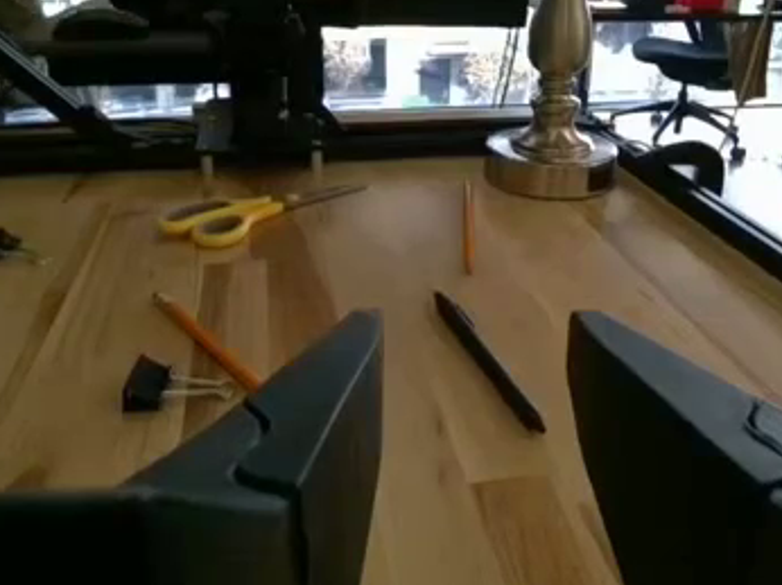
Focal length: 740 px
Suppose the camera were aimed squarely at the dark pen at pixel x=459, y=324. Which way, left or right, should it pan to center the orange pencil at pixel x=163, y=301?
1: right 2: left
2
To centre the orange pencil at pixel x=163, y=301 in a zoomed-in view, which direction should the image itself be dragged, left or right?
1: right 2: left
1
